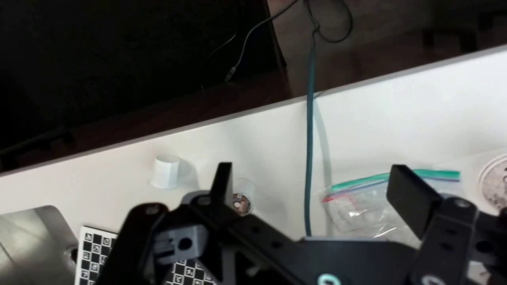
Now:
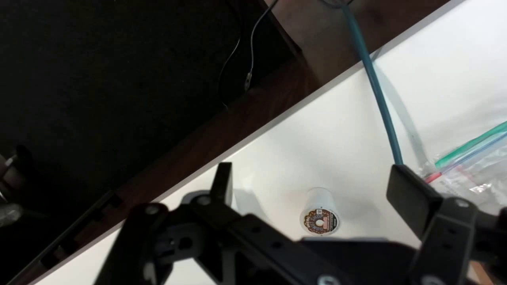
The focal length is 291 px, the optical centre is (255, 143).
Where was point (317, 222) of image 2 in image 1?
[235, 204]
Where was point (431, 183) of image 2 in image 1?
[328, 202]
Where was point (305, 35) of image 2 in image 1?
[293, 52]
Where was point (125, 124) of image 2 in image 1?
[100, 69]
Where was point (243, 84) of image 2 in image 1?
[225, 74]
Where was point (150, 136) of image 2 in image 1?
[121, 90]
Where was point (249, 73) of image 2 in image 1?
[234, 68]
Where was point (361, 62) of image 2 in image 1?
[306, 96]
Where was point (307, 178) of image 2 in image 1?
[241, 169]
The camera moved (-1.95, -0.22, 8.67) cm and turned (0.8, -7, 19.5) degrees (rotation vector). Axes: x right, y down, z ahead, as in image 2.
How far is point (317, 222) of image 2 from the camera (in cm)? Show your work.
Match in image 1: (235, 204)
Lens distortion: small
With the camera's turn undone = (235, 204) rotated by (-0.8, 7, -19.5) degrees = (292, 206)
Shift in x = 292 − 317 = -25 px
Pixels from centre = 292 − 255 = 37 px
Depth = (focal length × move right − pixels from centre × move ahead) ÷ shift = (291 × (-1.95) − 37 × 8.67) ÷ (-25) = (-567.45 − 320.79) ÷ (-25) = -888.24 ÷ (-25) = 35.5 cm
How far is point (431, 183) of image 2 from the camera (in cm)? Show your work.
Match in image 1: (328, 202)
Lens distortion: small
With the camera's turn undone = (328, 202) rotated by (-0.8, 7, -19.5) degrees = (384, 174)
Shift in x = 384 − 431 = -47 px
Pixels from centre = 384 − 255 = 129 px
Depth = (focal length × move right − pixels from centre × move ahead) ÷ shift = (291 × (-1.95) − 129 × 8.67) ÷ (-47) = (-567.45 − 1118.43) ÷ (-47) = -1685.88 ÷ (-47) = 35.9 cm
